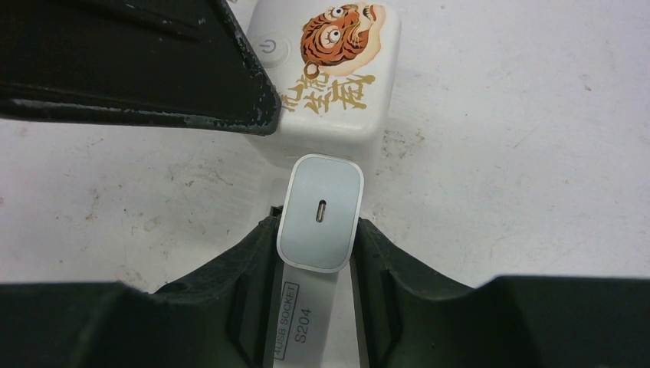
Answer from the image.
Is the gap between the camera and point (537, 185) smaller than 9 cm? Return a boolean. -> false
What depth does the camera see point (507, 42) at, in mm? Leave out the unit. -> 214
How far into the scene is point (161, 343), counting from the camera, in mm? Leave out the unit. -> 45
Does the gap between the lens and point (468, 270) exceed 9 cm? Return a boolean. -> true
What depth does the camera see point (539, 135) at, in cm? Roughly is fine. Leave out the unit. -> 20
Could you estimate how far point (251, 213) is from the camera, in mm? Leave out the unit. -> 196
